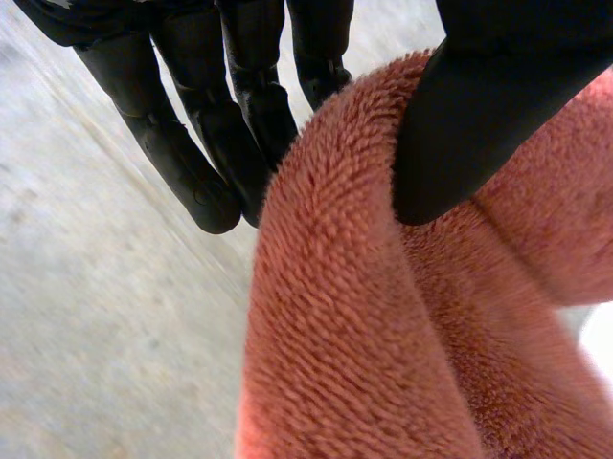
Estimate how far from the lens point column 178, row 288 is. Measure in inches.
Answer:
22.7
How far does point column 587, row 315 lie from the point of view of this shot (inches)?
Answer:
27.5
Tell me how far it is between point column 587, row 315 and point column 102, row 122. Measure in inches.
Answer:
37.0
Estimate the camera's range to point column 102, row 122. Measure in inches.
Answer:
25.0
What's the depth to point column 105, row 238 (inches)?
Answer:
22.8
